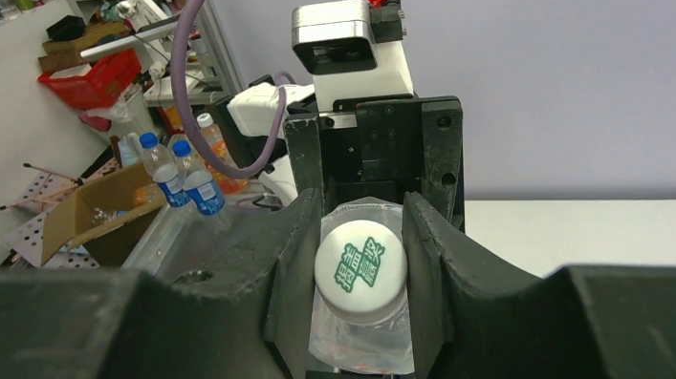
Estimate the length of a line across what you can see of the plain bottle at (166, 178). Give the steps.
True span ≈ 17.0 cm
Endpoints: (145, 134), (179, 206)
Apparent span = √((179 - 145)² + (206 - 134)²) = 80 px
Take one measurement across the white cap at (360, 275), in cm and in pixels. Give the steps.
True span ≈ 3.2 cm
Endpoints: (360, 220), (360, 324)
Apparent span = 324 - 220 = 104 px
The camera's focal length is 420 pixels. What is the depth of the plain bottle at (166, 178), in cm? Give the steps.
Distance = focal length · true span / apparent span = 420 · 17.0 / 80 = 89.2 cm
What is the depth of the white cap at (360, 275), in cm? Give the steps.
Distance = focal length · true span / apparent span = 420 · 3.2 / 104 = 12.9 cm
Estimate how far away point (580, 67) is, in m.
0.669
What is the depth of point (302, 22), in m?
0.219
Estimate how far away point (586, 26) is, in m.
0.625
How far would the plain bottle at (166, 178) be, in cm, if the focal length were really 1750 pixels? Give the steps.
Distance = focal length · true span / apparent span = 1750 · 17.0 / 80 = 371.9 cm
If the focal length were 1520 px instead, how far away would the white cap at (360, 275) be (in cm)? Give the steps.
Distance = focal length · true span / apparent span = 1520 · 3.2 / 104 = 46.8 cm
